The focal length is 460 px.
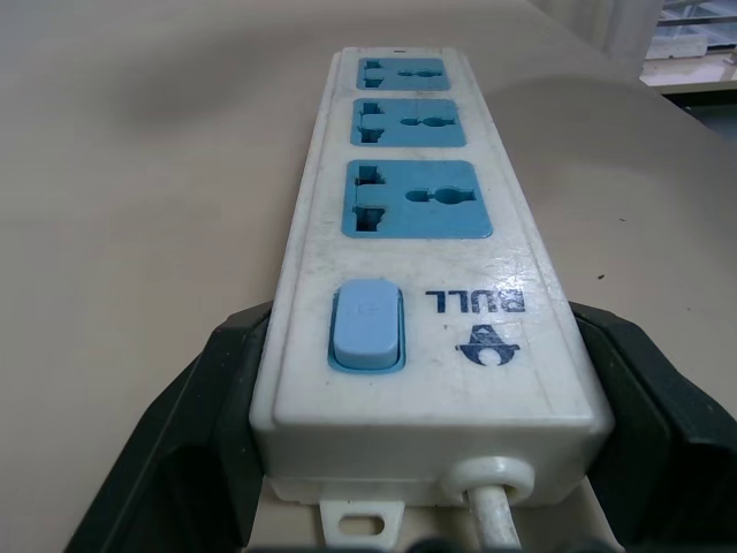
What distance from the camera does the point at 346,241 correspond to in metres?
0.098

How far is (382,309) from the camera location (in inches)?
3.13

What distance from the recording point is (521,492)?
7.5cm

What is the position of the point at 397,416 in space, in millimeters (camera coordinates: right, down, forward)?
(4, 21, 69)

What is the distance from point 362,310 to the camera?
3.12 inches

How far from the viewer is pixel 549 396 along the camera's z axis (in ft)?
0.231

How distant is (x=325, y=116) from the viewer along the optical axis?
0.147 m

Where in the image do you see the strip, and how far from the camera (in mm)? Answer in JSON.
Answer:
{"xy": [422, 229], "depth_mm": 101}

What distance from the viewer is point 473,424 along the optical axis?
68mm

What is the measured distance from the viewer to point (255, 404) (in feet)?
0.236

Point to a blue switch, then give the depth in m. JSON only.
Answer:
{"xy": [369, 327], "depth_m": 0.076}

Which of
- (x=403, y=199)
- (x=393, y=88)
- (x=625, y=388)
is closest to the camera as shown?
(x=625, y=388)

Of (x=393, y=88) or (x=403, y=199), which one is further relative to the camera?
(x=393, y=88)

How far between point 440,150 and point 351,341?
7.5 cm

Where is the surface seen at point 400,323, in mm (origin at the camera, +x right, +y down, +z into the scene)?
(6, 8, 80)

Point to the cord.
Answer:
(492,513)

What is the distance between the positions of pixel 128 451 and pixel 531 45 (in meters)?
0.337
